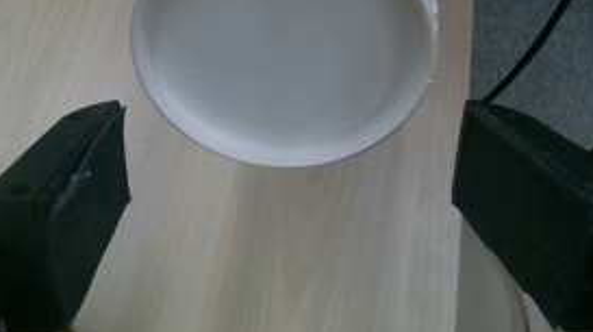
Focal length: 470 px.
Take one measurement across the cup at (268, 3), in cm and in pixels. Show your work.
Physical size ≈ 5.5 cm
Opposite edges: (135, 3), (435, 3)
Size in the image = 435 - 135 = 300 px
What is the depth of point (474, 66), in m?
1.031
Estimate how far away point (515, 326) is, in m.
0.279
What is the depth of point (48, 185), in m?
0.070
